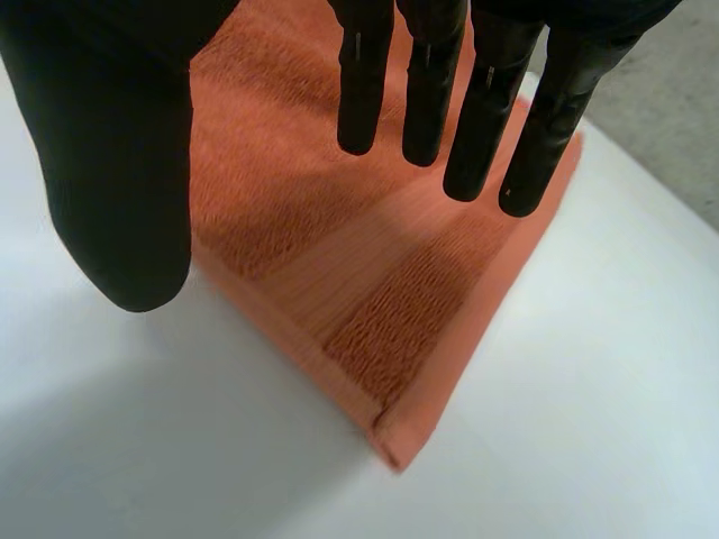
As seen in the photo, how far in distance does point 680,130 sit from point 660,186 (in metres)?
0.070

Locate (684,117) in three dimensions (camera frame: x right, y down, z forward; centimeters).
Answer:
(39.1, -17.6, 52.0)

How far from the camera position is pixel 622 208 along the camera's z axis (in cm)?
46.0

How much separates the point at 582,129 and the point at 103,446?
1.970 feet

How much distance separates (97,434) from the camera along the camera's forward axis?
5.81 inches

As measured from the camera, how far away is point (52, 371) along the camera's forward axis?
154mm

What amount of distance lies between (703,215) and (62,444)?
0.661 m

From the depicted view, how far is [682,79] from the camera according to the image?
1.677 ft

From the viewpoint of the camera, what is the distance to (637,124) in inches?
21.72

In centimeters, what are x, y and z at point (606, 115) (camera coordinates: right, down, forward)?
(32.6, -19.6, 57.1)

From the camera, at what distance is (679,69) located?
0.511 metres

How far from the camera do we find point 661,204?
1.645ft

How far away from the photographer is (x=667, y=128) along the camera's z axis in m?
0.533

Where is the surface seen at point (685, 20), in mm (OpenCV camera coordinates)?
(373, -277, 496)

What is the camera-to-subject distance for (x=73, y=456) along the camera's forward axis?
14.1 centimetres

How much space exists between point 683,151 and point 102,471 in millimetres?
648
